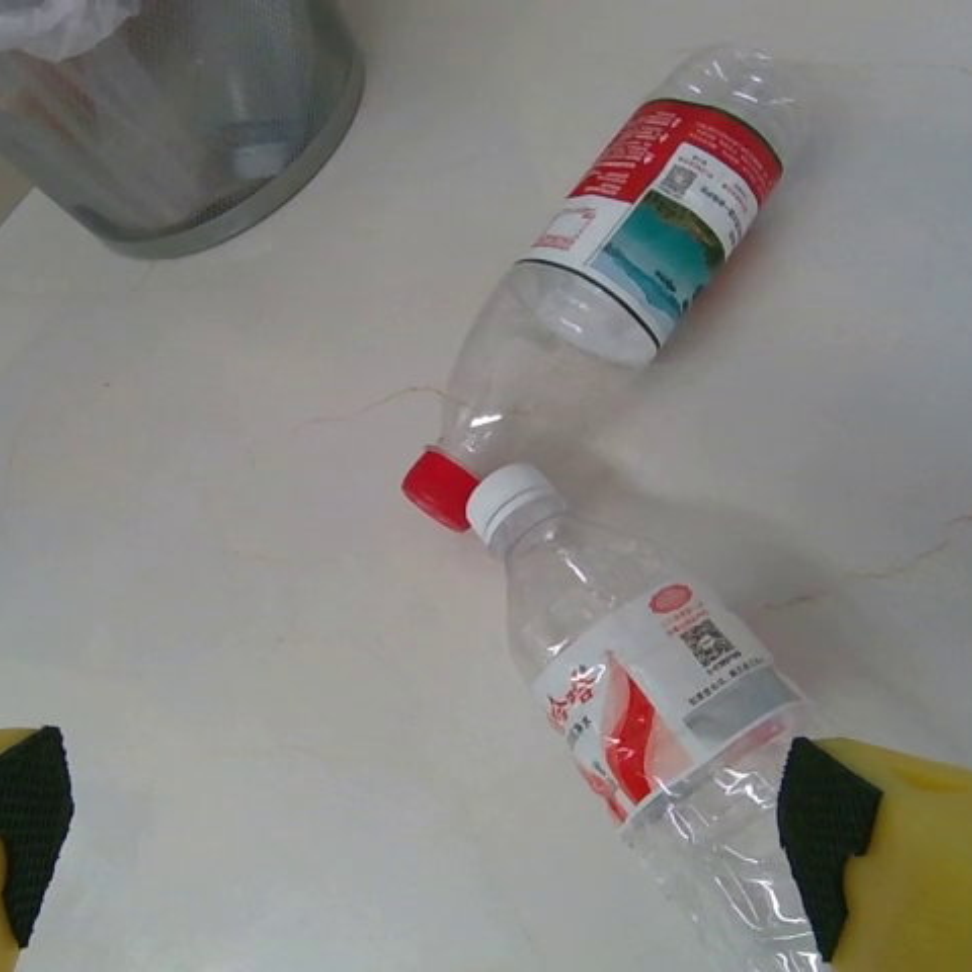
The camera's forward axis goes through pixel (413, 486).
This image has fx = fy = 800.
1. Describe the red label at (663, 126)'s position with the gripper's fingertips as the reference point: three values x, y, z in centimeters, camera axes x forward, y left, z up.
(21.8, -9.7, 17.5)
